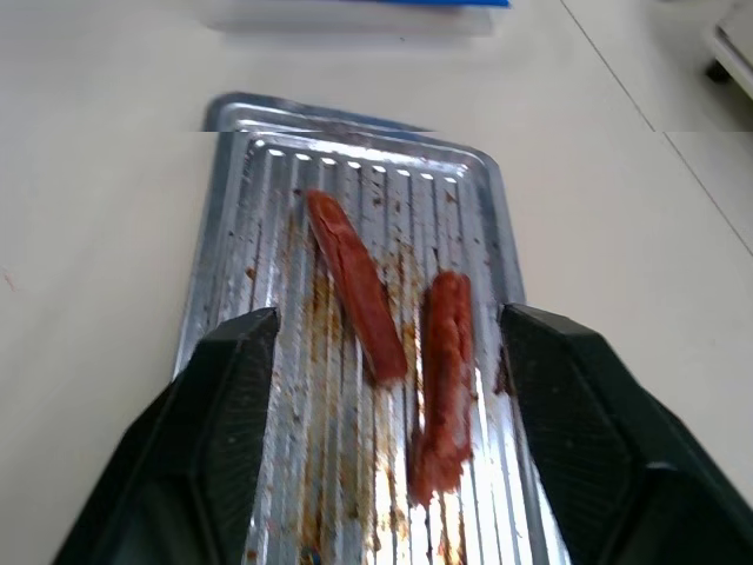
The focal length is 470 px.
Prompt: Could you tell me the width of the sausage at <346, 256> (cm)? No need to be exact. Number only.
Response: 2

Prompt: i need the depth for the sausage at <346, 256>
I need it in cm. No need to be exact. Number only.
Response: 19

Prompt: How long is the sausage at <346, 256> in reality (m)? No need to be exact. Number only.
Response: 0.09

